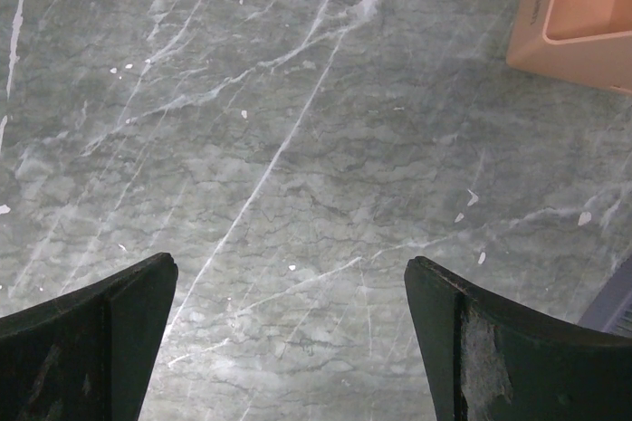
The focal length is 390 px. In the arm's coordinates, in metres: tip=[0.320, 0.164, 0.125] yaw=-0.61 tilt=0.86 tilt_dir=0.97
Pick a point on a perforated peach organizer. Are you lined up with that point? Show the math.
Perforated peach organizer: at (603, 44)
Going straight down, the gripper lands at: (299, 242)
Gap right in the image ≈ 0.165 m
Gap up in the image ≈ 0.111 m
Image right, in the arm's axes = (cos(yaw), sin(yaw)) = (cos(-0.61), sin(-0.61)) = (0.820, -0.573)
Image up, in the arm's axes = (-sin(yaw), cos(yaw)) = (0.573, 0.820)
Move = gap right · image right + gap up · image up = 0.165 · (0.820, -0.573) + 0.111 · (0.573, 0.820) = (0.199, -0.004) m
Goal = tip + move = (0.320, 0.164) + (0.199, -0.004) = (0.519, 0.160) m
Length of the move = √(0.199² + (-0.004)²) = 0.199 m
Lined up (within 0.02 m)? 0.199 ≥ 0.02, so no
